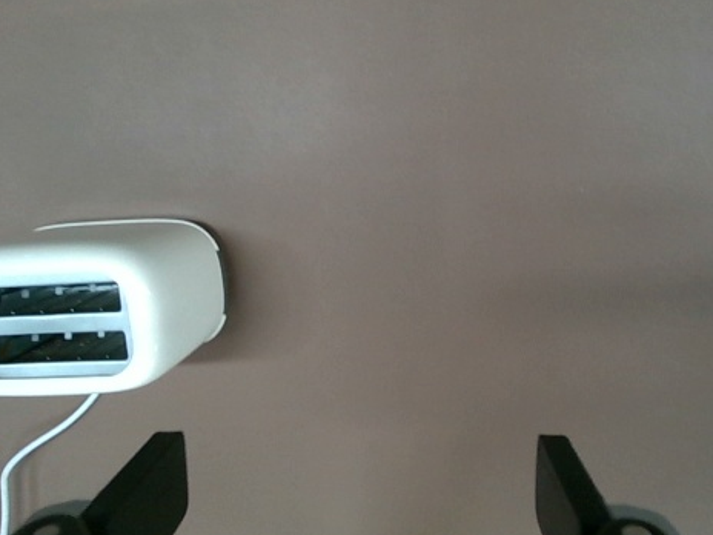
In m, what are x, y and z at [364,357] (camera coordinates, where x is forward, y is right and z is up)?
(0.646, 0.010, -0.096)

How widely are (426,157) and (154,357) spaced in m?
0.315

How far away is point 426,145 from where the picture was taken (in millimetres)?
595

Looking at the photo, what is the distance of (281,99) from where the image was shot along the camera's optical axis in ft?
1.982

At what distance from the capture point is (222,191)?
0.630m

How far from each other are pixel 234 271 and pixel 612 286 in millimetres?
397

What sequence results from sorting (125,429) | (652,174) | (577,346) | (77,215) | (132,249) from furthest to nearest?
(125,429)
(77,215)
(577,346)
(652,174)
(132,249)

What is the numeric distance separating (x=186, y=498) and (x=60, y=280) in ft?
1.295

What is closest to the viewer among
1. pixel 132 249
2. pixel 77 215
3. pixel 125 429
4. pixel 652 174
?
pixel 132 249

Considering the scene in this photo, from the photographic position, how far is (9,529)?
2.417 feet

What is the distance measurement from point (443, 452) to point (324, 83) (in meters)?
0.412

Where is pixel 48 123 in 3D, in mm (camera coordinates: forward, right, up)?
(639, -322, 151)

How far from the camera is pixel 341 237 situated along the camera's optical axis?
2.047 feet

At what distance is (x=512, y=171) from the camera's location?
589 millimetres

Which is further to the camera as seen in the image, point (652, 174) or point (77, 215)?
point (77, 215)

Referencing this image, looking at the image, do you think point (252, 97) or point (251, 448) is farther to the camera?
point (251, 448)

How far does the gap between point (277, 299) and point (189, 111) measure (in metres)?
0.214

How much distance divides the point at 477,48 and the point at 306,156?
201 millimetres

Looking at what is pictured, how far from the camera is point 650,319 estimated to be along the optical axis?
60.0cm

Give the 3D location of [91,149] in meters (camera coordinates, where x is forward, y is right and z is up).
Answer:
(0.639, -0.277, 0.124)

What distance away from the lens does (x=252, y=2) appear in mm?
589

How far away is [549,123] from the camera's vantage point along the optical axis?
576mm

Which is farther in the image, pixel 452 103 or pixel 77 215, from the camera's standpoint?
pixel 77 215
